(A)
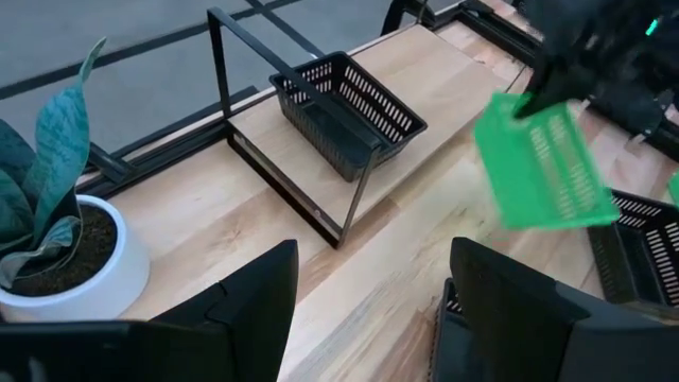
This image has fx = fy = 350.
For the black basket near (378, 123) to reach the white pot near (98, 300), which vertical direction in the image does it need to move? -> down
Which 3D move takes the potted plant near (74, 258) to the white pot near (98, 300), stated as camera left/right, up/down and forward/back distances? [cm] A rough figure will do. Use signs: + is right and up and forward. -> 2, -4, 0
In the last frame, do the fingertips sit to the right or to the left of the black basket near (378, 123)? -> left
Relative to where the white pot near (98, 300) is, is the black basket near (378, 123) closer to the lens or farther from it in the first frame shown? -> farther
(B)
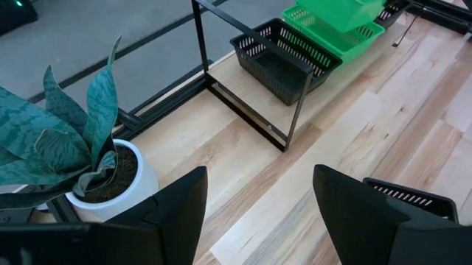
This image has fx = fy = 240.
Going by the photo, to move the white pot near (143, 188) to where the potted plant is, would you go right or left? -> left
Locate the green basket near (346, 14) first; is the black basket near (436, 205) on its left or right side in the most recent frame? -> right
